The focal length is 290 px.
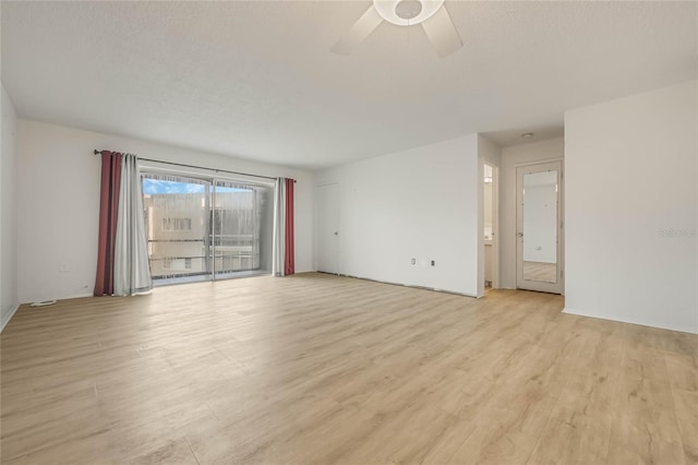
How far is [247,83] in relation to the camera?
3.08 metres

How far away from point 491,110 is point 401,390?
11.6 feet

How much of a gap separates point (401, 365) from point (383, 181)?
4.36m

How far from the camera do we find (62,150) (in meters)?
4.44

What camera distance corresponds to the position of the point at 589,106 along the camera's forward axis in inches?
146

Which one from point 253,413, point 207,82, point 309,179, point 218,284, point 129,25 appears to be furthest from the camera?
point 309,179

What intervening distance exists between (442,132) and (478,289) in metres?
2.57

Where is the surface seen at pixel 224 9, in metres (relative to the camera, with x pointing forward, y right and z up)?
(2.04, -0.87, 1.56)

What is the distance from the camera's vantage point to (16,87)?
10.5 ft

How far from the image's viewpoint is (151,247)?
6.04 metres

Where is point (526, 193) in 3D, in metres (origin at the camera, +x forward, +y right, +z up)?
(5.27, 3.19, 0.70)

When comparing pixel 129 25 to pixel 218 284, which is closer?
pixel 129 25

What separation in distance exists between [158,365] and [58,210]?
385cm

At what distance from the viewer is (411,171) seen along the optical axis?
5.60m

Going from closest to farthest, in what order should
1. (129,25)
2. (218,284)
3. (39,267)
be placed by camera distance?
(129,25) < (39,267) < (218,284)

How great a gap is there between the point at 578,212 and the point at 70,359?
18.4 ft

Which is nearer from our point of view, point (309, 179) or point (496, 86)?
point (496, 86)

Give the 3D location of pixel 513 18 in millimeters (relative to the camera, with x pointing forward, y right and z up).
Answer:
(2115, 1188, 1551)

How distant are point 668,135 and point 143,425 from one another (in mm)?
5356

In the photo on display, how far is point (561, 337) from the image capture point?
9.61ft

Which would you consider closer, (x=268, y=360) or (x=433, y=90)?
(x=268, y=360)

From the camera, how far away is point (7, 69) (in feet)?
9.26

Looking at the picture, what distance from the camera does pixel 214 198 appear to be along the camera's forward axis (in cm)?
618
